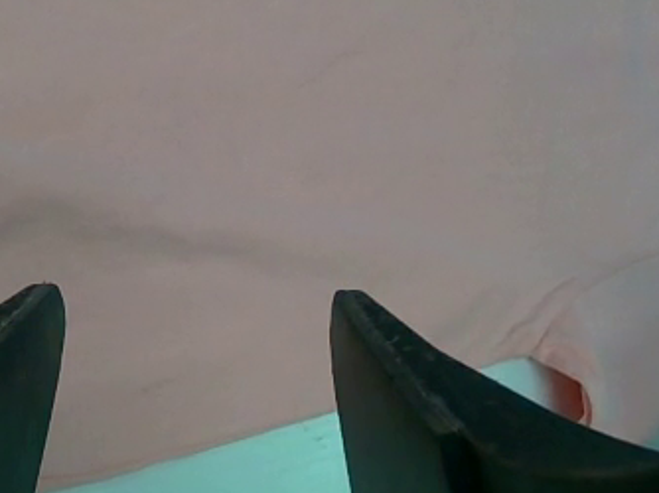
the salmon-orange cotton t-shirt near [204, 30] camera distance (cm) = 34.2
